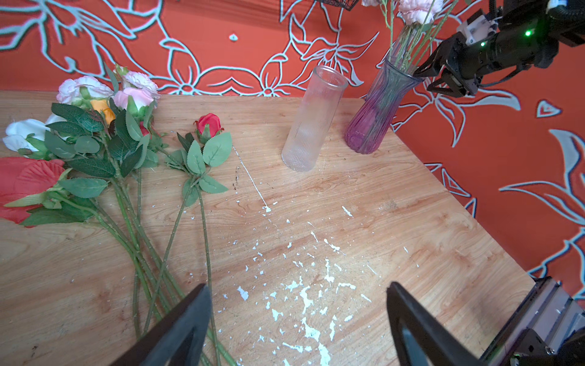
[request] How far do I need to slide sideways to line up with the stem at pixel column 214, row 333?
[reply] 10.1 cm to the left
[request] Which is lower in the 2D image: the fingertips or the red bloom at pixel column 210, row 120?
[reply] the fingertips
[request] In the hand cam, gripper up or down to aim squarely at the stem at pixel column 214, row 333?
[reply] down
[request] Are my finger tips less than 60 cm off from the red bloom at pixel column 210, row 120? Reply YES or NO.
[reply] YES
